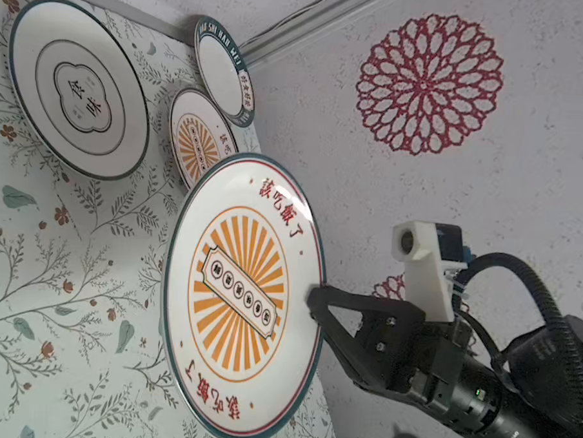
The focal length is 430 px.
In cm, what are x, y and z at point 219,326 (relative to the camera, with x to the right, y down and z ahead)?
(-4.9, 6.6, 28.2)

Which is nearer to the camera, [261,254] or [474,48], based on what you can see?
[261,254]

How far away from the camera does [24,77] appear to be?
33.9 cm

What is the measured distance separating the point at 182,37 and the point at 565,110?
1.859ft

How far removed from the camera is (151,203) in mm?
481

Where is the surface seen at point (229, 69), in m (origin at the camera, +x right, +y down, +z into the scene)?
(-0.112, -0.246, 0.751)

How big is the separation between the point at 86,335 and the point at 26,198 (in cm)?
12.5

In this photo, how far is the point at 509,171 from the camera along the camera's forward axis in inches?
30.23

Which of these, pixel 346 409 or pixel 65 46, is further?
pixel 346 409

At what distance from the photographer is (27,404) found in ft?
0.951

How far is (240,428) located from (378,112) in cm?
64.2

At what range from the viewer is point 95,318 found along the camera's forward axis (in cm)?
36.5

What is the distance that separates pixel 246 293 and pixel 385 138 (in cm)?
57.6

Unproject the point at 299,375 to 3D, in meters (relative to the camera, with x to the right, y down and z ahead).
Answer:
(0.002, 0.111, 0.343)

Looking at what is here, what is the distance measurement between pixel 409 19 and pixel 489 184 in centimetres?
28.3

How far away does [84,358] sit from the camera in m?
0.347

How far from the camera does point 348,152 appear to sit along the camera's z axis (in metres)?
0.842

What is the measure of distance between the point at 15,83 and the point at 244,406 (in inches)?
11.77

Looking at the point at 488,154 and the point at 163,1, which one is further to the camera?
the point at 488,154

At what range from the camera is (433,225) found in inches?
16.15

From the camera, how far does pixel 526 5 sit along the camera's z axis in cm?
73.8

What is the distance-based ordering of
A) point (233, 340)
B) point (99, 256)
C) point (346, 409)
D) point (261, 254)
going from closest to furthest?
point (233, 340) → point (261, 254) → point (99, 256) → point (346, 409)

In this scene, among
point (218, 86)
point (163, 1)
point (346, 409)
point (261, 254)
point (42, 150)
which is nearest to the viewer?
point (261, 254)
